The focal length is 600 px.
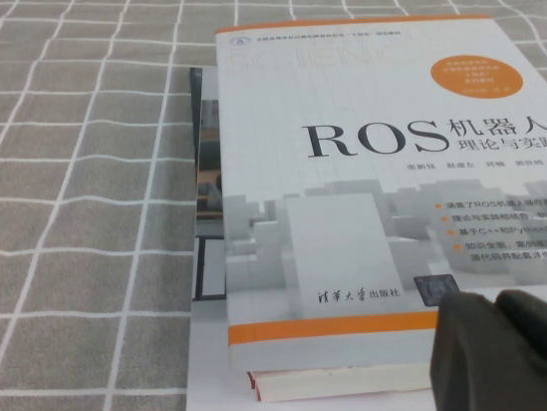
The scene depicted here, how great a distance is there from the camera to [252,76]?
1.042 ft

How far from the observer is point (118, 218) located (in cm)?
31.6

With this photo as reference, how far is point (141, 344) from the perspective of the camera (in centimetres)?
25.6

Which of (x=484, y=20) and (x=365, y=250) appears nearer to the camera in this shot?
(x=365, y=250)

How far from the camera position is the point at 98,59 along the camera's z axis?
444 mm

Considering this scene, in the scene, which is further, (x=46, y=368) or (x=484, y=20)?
(x=484, y=20)

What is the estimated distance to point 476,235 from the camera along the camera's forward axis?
22.6cm

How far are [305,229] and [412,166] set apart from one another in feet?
0.198

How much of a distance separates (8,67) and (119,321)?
0.258 meters

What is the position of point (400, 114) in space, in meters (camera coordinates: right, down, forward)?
(0.059, -0.043, 0.287)

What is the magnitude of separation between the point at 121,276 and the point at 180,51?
224 millimetres

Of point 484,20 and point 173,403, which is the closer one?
point 173,403

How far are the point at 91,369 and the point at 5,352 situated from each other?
0.128ft

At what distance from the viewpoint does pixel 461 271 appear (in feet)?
0.697

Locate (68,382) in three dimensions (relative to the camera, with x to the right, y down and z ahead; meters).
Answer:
(-0.082, 0.071, 0.243)

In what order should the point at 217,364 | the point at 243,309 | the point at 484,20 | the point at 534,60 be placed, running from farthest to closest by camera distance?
the point at 534,60, the point at 484,20, the point at 217,364, the point at 243,309

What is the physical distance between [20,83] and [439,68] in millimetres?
280

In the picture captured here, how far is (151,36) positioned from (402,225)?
31.4cm

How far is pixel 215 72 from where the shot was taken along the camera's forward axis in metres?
0.368

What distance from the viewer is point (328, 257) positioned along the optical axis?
217 mm

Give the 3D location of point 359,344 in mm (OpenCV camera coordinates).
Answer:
(27, 45, 195)

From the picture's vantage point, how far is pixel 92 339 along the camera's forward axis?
0.259 metres

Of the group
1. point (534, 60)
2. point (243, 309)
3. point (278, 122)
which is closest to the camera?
point (243, 309)
